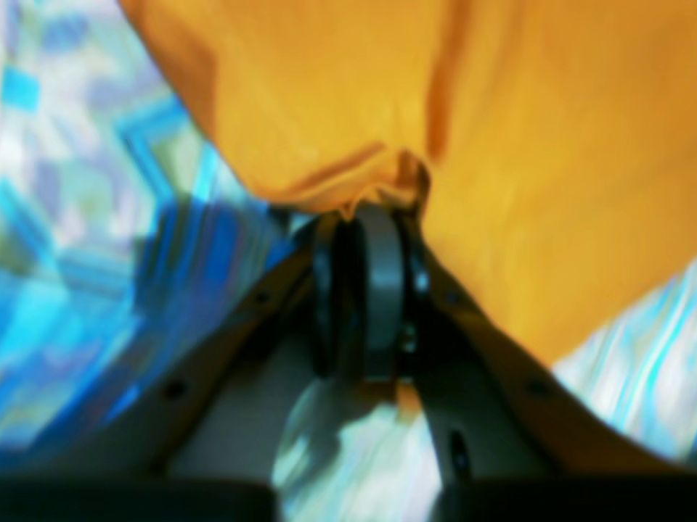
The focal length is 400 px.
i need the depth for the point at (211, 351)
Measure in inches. The point at (211, 351) sits about 2.8 in away.
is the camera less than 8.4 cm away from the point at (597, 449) Yes.
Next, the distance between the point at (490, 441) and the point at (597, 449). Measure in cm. It's about 1.7 cm.
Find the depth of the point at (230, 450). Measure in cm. Looks like 6.7 cm.
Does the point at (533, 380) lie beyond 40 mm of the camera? Yes.
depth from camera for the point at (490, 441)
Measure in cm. I'd say 6.4 cm.
